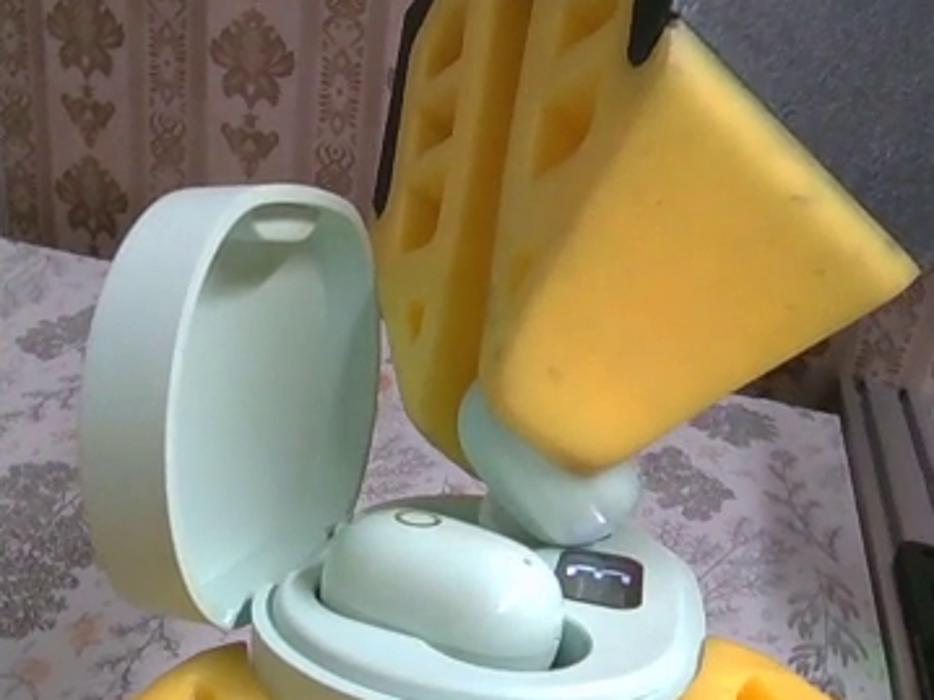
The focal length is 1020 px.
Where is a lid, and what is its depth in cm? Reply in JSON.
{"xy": [232, 350], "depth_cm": 9.5}
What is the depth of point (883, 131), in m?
0.096
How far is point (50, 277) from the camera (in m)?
0.747
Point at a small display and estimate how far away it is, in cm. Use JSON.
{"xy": [597, 578], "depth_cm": 9.6}
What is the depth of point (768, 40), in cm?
9.1
